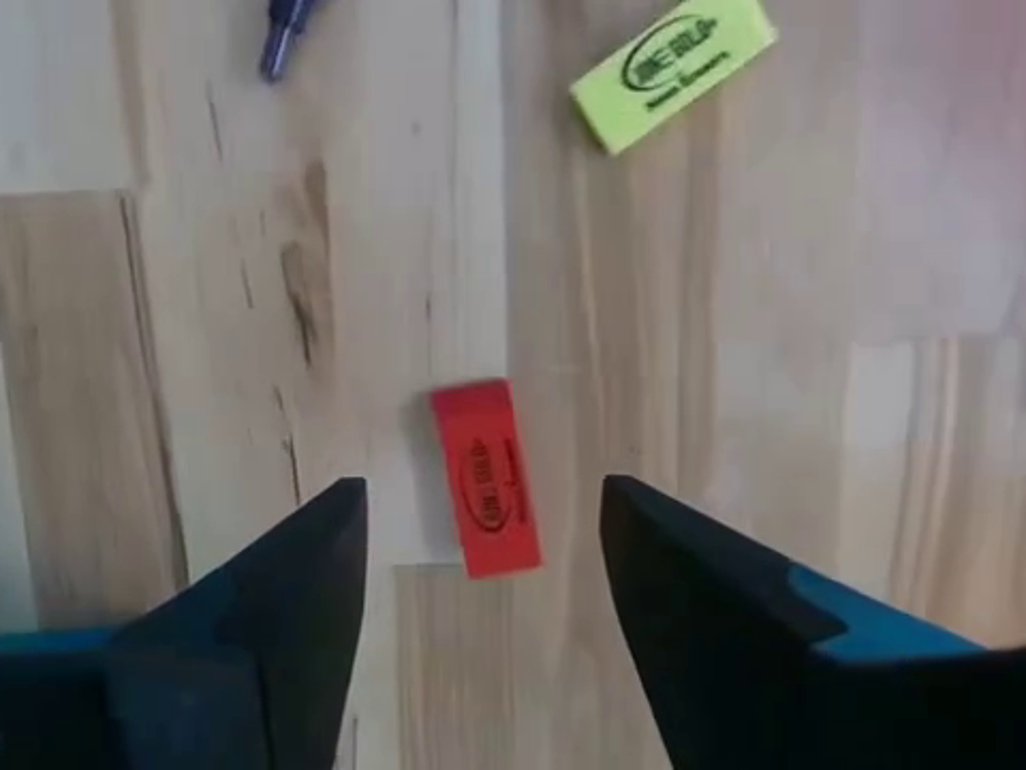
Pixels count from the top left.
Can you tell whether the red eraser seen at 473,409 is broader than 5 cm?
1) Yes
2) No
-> 2)
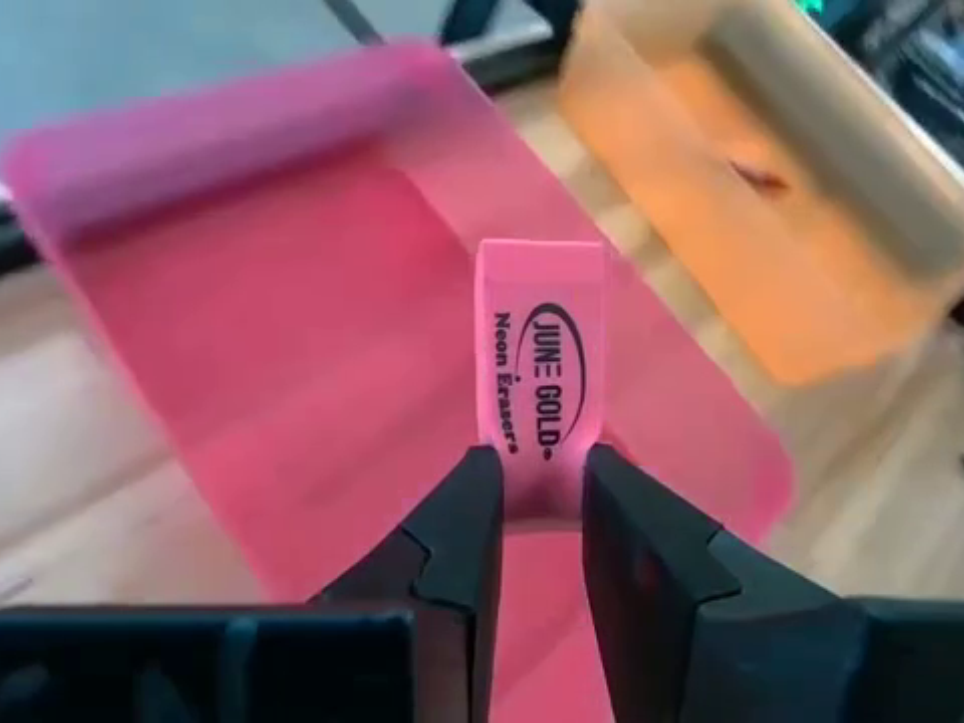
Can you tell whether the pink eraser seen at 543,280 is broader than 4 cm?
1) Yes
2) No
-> 2)
